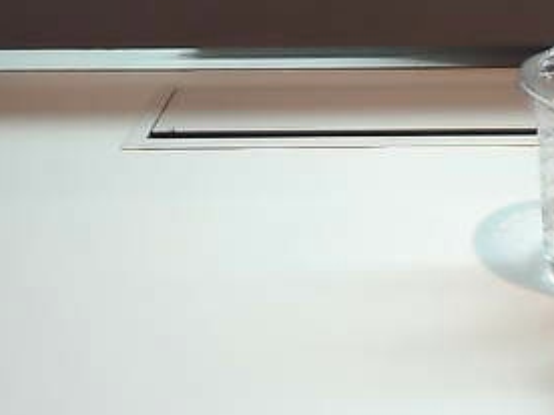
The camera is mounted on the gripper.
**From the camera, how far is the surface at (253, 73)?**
0.753 metres

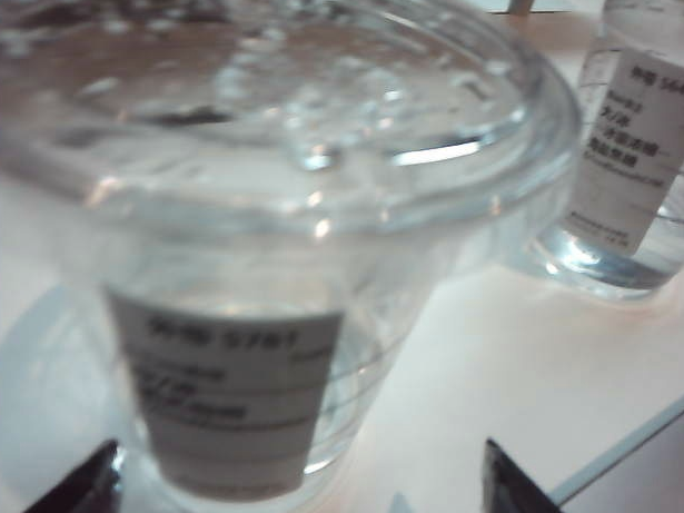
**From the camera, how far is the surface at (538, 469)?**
0.153 metres

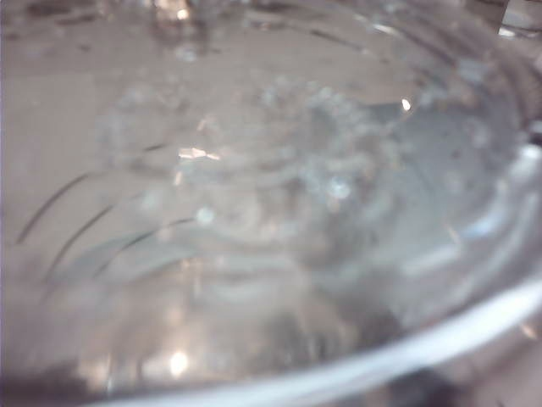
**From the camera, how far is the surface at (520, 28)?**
0.269 metres

